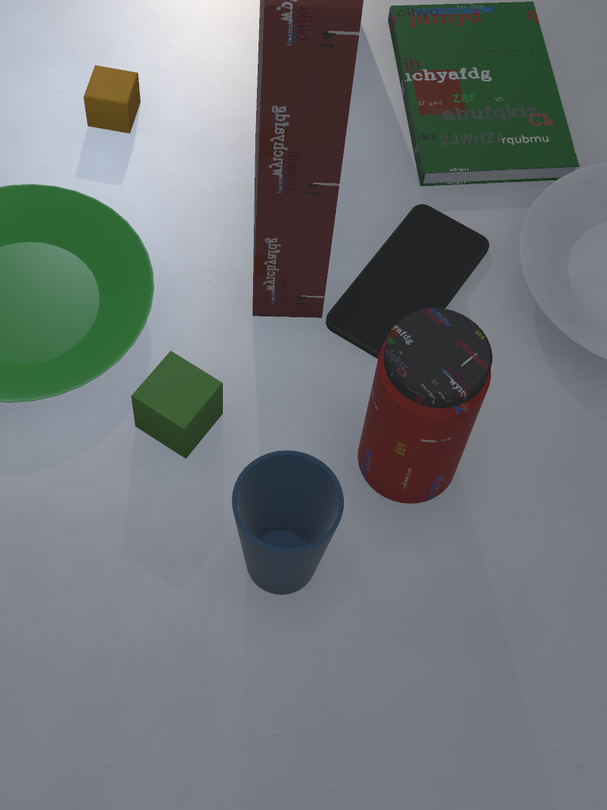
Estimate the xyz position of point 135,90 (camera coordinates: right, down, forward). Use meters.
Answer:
(-0.138, -0.258, 0.970)

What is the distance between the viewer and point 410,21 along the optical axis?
3.410 ft

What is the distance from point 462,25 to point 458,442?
0.46 meters

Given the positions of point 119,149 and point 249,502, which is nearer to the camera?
point 249,502

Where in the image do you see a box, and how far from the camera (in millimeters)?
(299, 148), 734 millimeters

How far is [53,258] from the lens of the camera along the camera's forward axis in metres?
0.91

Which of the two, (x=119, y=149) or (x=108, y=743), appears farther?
(x=119, y=149)

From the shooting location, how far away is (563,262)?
36.81 inches

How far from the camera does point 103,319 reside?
34.73 inches

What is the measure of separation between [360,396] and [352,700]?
0.740 feet

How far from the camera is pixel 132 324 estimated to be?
0.87 meters

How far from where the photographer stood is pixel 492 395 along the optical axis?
878mm

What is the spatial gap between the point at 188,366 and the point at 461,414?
0.681 ft

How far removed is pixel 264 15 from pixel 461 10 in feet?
1.51

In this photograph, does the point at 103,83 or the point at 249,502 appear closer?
the point at 249,502

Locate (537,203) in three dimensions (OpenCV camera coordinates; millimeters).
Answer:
(186, -160, 938)

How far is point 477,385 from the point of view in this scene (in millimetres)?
705

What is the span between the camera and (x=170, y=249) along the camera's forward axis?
925mm
